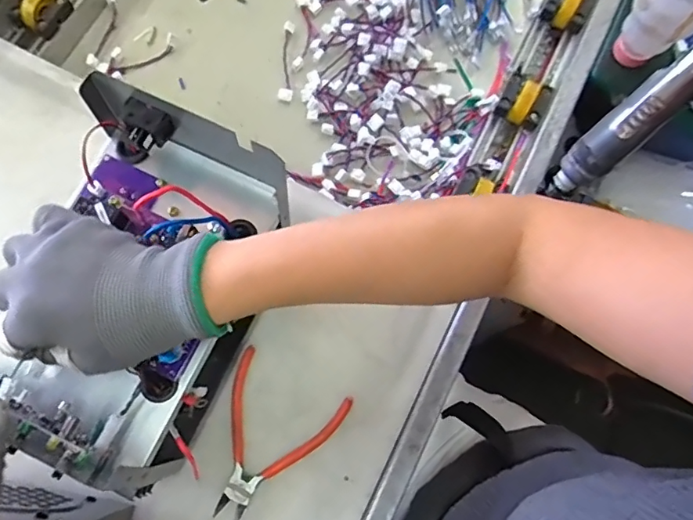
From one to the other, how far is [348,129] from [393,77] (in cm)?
9.1

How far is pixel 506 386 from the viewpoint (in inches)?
24.95

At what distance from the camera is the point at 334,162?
2.040 ft

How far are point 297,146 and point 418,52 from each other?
19.1 centimetres

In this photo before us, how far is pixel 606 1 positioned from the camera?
2.112 feet

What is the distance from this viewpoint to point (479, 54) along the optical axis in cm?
68.2

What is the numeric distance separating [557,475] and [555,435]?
0.11m

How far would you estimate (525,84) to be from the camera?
0.62 meters

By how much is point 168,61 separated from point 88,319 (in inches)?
18.87

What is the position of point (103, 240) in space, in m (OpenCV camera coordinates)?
(-0.144, -0.011, 0.302)

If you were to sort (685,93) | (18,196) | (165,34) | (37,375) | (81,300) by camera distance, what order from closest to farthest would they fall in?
(81,300)
(37,375)
(685,93)
(18,196)
(165,34)

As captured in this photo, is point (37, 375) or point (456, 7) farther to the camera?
point (456, 7)

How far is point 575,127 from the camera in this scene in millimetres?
613

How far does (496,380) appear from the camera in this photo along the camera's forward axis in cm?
63.7

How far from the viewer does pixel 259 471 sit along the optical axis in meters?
0.45

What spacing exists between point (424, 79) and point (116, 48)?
1.254ft

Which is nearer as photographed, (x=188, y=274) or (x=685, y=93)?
(x=188, y=274)

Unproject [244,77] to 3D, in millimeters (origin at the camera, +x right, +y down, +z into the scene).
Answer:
(-130, -230, 662)

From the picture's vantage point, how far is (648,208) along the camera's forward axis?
63.4cm

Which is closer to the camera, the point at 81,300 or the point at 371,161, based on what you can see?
the point at 81,300

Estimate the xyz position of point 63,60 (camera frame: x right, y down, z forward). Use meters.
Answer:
(-0.340, -0.237, 0.615)

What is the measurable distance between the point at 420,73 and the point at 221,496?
0.53 meters

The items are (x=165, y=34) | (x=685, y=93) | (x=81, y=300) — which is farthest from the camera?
(x=165, y=34)
